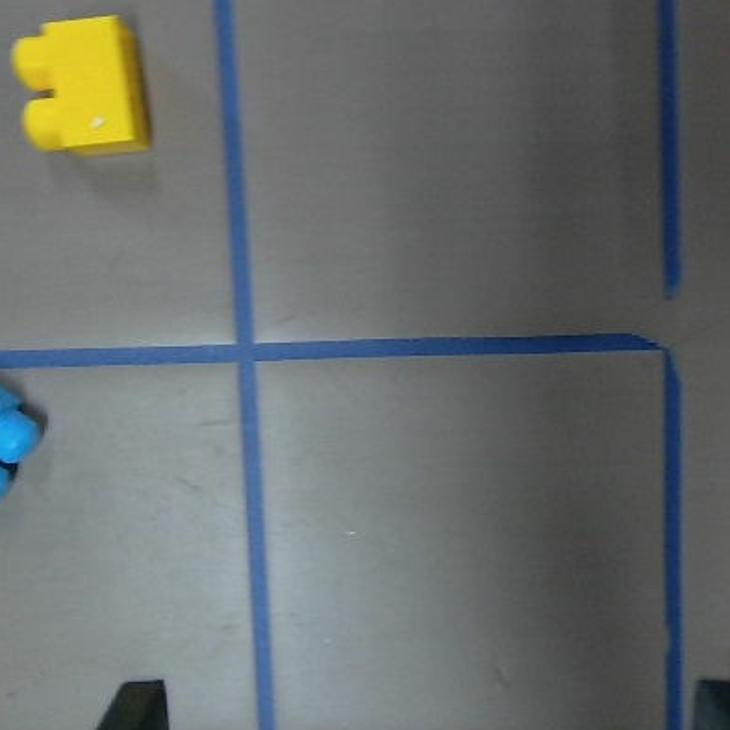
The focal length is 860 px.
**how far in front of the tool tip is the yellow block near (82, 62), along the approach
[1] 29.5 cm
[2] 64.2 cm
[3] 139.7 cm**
1

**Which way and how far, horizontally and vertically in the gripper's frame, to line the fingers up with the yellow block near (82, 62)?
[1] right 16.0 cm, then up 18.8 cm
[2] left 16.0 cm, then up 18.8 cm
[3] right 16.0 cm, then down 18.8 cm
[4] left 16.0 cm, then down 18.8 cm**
2

